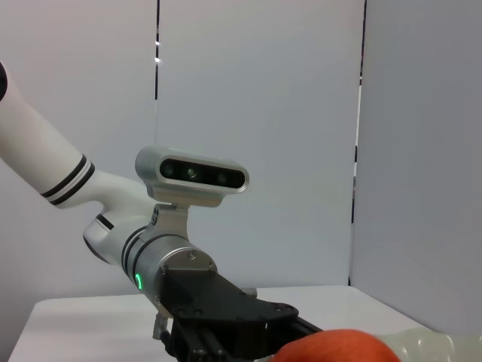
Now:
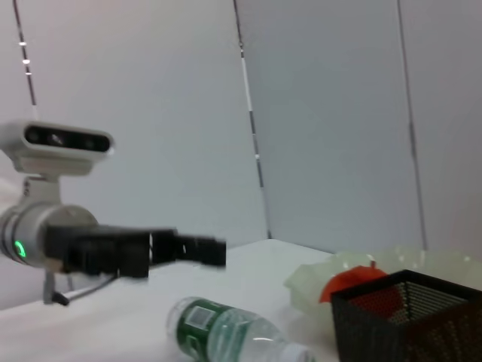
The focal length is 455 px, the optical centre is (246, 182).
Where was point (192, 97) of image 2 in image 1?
[301, 121]
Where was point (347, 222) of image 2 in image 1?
[438, 287]
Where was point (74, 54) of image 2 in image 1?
[201, 62]
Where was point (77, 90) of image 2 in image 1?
[197, 95]
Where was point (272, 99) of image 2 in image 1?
[383, 139]
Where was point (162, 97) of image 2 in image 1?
[272, 116]
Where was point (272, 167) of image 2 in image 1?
[367, 207]
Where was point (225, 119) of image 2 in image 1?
[329, 148]
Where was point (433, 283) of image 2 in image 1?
out of view
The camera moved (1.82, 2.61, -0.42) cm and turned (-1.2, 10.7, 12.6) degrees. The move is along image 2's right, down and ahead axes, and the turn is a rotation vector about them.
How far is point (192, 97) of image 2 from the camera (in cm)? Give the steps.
Match in image 1: (301, 121)
Lens distortion: small
Corrected for the turn = (301, 121) rotated by (1.2, -10.7, -12.6) degrees = (201, 110)
Shift in y = 110 − 97 = 13 px
Pixels from centre = 110 − 182 = -72 px
Depth = (focal length × move down − pixels from centre × move ahead) ÷ shift = (455 × 2.61 − (-72) × (-0.42)) ÷ 13 = (1187.55 − 30.24) ÷ 13 = 1157.31 ÷ 13 = 89.0 cm
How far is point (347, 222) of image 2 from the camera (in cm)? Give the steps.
Match in image 1: (438, 287)
Lens distortion: small
Corrected for the turn = (438, 287) rotated by (1.2, -10.7, -12.6) degrees = (360, 238)
Shift in y = 238 − 222 = 16 px
Pixels from centre = 238 − 182 = 56 px
Depth = (focal length × move down − pixels from centre × move ahead) ÷ shift = (455 × 2.61 − 56 × (-0.42)) ÷ 16 = (1187.55 − (-23.52)) ÷ 16 = 1211.07 ÷ 16 = 75.7 cm
